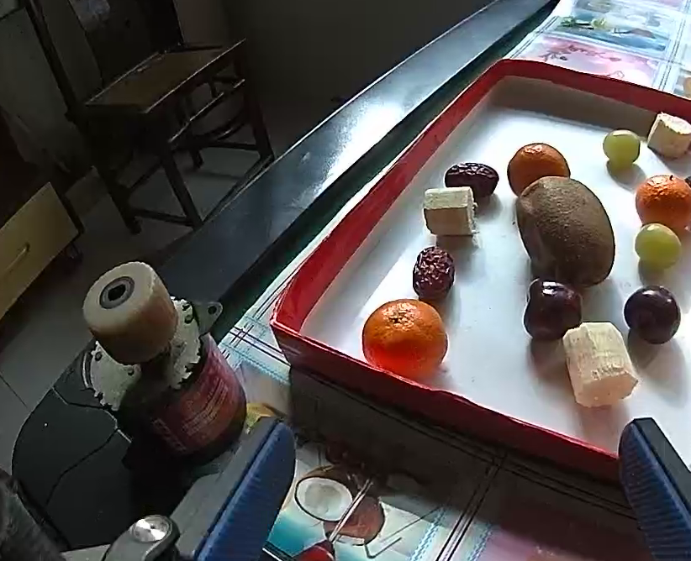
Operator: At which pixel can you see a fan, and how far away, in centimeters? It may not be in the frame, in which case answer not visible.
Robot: not visible
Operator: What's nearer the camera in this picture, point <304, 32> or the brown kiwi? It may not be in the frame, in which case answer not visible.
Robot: the brown kiwi
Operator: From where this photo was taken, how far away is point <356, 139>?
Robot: 36 centimetres
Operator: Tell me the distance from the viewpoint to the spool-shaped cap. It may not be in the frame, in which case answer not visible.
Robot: 17 centimetres
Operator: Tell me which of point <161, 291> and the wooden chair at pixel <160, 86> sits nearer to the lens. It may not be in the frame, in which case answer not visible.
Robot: point <161, 291>
